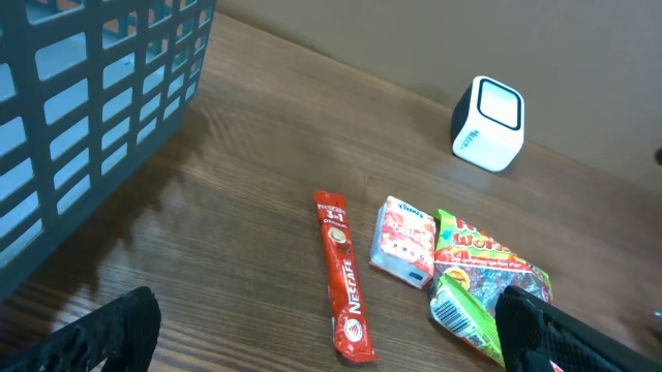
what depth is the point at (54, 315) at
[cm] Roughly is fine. About 19 cm.
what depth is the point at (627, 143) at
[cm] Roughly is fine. About 62 cm.
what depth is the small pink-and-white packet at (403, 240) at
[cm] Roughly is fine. About 29 cm.
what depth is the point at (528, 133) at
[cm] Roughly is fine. About 64 cm.
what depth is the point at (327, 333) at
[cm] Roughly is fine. About 24 cm.
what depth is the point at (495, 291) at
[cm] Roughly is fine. About 29 cm.
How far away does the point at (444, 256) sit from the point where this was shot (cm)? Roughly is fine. About 31 cm.
